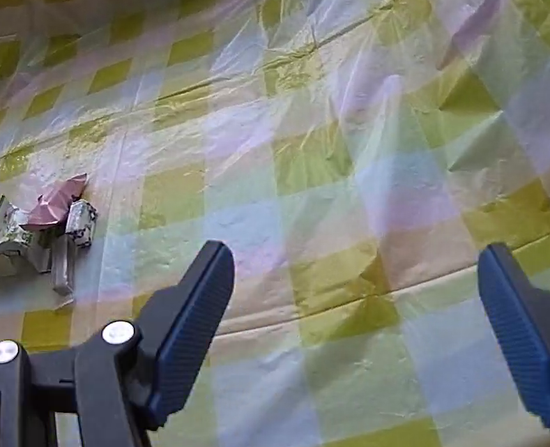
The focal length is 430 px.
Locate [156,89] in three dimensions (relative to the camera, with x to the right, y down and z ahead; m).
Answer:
(-0.129, -0.135, 0.427)

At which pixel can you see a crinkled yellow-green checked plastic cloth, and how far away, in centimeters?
(350, 122), 31.2 centimeters

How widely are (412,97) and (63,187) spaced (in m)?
0.301

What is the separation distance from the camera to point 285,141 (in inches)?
12.92

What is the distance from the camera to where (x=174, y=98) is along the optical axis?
1.338 ft

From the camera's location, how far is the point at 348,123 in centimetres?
31.3

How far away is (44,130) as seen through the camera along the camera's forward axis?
452 millimetres

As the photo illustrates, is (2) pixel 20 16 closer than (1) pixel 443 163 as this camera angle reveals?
No

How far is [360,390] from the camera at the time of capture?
21.2 centimetres

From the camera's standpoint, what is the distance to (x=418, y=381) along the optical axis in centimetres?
20.5

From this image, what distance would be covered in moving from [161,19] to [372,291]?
1.562 ft

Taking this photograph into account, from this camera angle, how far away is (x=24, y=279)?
32.6cm

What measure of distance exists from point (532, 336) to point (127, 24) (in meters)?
0.618

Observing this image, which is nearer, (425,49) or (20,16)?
(425,49)

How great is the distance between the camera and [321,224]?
0.276m

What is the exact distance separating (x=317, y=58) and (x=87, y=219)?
24.5cm

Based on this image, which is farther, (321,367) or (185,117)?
(185,117)

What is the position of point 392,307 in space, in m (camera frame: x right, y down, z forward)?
(0.063, 0.048, 0.232)
